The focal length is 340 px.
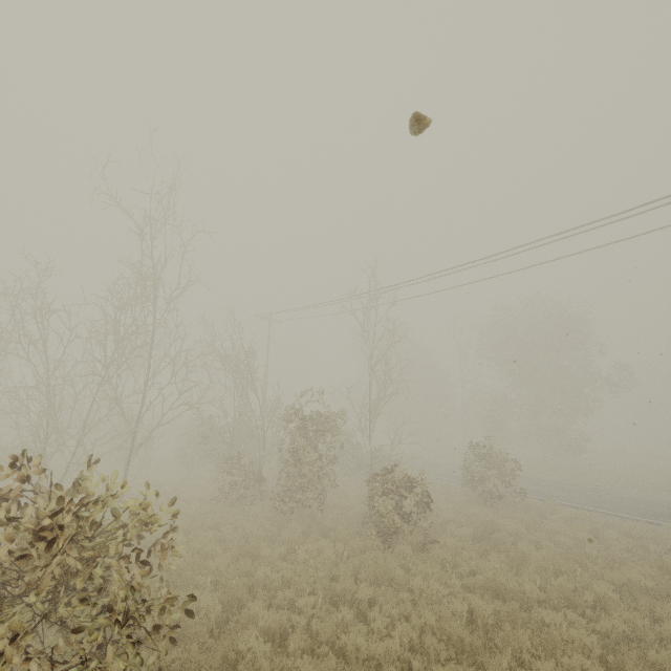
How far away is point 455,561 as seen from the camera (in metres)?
10.2

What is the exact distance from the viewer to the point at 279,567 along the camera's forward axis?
9281 millimetres

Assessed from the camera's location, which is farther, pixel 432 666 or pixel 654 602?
pixel 654 602

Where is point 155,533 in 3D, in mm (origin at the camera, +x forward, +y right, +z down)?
(10305, -5523, 6070)

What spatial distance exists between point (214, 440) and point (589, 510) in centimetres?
1945

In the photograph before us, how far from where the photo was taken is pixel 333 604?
8.16 m

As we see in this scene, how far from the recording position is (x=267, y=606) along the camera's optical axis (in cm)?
795

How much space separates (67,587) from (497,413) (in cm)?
3392

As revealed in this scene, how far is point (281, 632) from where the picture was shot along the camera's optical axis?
6.83m

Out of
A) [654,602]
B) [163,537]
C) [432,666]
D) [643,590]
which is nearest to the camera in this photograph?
[163,537]

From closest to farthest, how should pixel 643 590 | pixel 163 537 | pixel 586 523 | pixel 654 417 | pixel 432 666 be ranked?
pixel 163 537 → pixel 432 666 → pixel 643 590 → pixel 586 523 → pixel 654 417

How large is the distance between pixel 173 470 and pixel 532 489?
2228 cm

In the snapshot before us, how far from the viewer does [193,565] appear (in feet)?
29.0

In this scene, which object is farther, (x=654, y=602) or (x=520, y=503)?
(x=520, y=503)

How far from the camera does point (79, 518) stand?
371 cm

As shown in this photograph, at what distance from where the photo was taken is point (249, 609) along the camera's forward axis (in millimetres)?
7367

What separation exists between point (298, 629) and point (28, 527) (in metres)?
5.40

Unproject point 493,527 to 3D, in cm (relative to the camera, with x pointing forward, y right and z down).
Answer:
(1289, 606, 739)

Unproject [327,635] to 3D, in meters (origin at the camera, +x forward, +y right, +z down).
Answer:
(6.55, -0.15, 5.86)

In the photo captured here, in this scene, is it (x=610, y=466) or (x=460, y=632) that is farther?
(x=610, y=466)
